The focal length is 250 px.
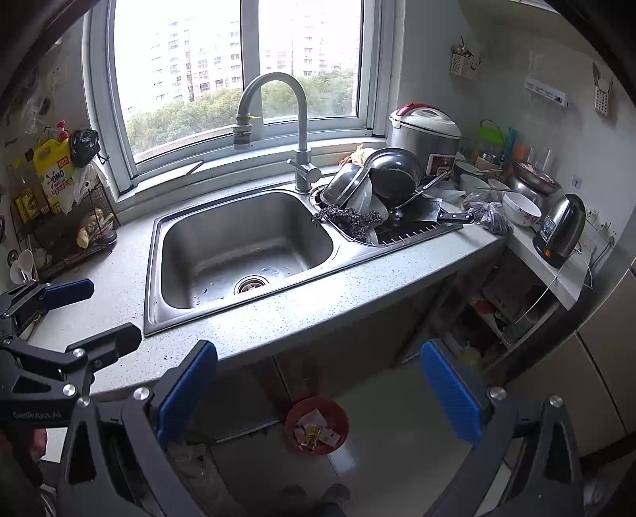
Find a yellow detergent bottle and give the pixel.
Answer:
[54, 169]

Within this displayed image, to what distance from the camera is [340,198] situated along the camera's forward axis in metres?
0.562

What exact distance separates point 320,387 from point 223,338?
1.615 ft

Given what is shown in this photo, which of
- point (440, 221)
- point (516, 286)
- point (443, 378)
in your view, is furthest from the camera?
point (516, 286)

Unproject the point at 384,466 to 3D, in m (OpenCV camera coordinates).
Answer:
(0.260, 0.789, 0.729)

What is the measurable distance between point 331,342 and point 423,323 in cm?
39.7

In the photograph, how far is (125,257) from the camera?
0.472 metres

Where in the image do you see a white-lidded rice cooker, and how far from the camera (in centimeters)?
(425, 135), 58.1 centimeters

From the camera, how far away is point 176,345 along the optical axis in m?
0.328

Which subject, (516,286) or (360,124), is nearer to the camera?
(516,286)

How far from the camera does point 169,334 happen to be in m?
0.340

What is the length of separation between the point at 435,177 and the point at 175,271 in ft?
2.636

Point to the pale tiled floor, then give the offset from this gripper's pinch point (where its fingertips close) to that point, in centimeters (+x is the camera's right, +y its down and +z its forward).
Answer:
(397,429), offset (33.0, 63.4, 71.2)

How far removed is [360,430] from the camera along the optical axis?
84.8cm

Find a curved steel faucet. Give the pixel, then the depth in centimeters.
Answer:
[302,126], 53.5 centimeters

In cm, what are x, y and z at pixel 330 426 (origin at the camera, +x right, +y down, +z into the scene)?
(3.9, 59.4, 79.7)

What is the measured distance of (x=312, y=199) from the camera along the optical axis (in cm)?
63.2

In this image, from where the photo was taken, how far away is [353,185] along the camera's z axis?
0.547 metres

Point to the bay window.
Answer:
(238, 71)

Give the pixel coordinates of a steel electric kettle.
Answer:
(561,228)

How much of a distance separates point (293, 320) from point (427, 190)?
0.558m

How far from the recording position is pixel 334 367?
2.126 feet

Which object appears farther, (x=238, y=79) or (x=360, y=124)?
(x=360, y=124)
